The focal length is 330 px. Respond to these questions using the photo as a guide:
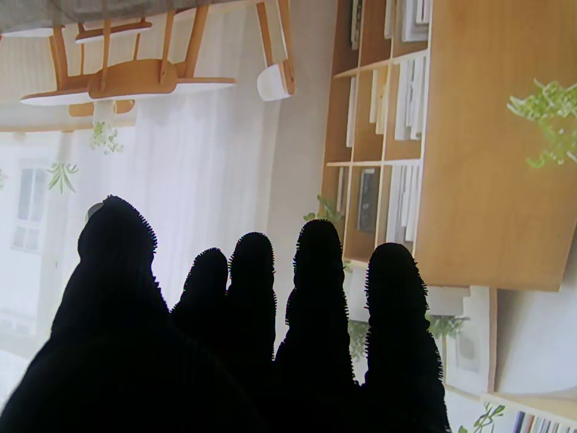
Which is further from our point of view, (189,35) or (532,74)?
(189,35)

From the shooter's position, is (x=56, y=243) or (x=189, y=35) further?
(x=56, y=243)

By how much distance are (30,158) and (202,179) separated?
362 mm

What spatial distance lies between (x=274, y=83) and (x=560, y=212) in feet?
1.17

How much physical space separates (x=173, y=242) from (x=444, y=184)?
35.5 centimetres

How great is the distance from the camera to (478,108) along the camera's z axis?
398mm

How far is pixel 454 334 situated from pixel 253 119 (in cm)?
36.7

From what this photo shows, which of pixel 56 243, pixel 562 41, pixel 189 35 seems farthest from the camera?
pixel 56 243

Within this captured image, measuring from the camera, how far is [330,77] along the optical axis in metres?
0.43

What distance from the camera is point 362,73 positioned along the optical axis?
42.2cm

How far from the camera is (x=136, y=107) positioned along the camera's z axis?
48.3 centimetres

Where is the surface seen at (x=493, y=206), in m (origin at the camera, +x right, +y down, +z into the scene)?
(0.222, -0.011, 0.393)

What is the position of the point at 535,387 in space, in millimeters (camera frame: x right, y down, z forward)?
(293, 205, 429)

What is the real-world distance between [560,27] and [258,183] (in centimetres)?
37.1

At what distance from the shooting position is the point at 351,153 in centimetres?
41.8

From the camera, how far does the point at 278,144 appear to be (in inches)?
17.17

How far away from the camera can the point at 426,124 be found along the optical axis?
15.95 inches

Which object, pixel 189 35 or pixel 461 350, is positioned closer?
pixel 461 350

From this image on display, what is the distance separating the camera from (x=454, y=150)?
15.69 inches

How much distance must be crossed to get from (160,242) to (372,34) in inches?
15.46

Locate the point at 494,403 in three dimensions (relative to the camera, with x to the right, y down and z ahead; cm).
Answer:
(25.3, 23.3, 43.8)

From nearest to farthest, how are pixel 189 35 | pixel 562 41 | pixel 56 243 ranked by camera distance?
pixel 562 41, pixel 189 35, pixel 56 243

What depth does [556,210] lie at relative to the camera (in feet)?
1.27
